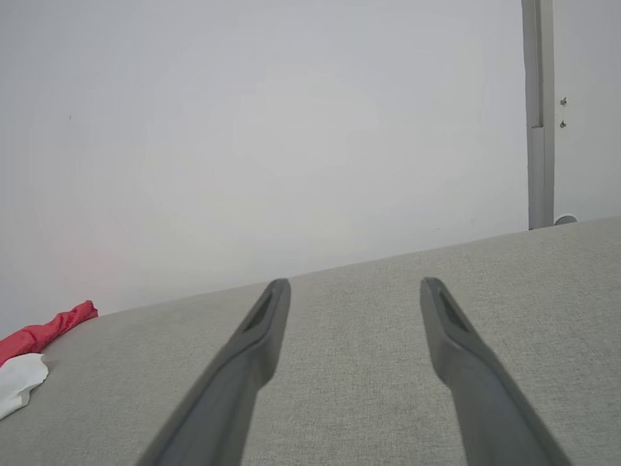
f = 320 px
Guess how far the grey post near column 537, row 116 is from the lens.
53cm.
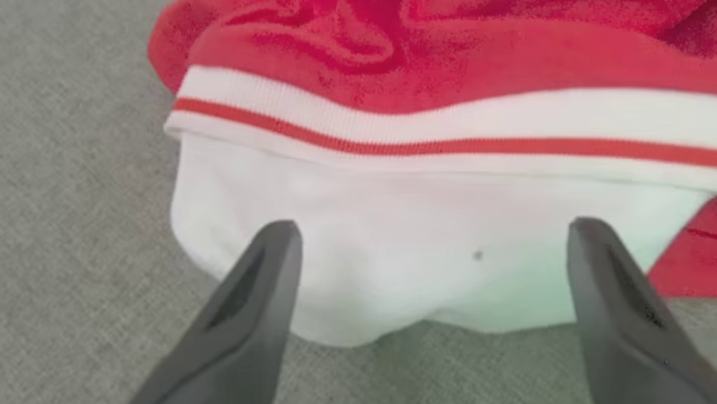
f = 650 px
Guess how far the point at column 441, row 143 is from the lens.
13cm.
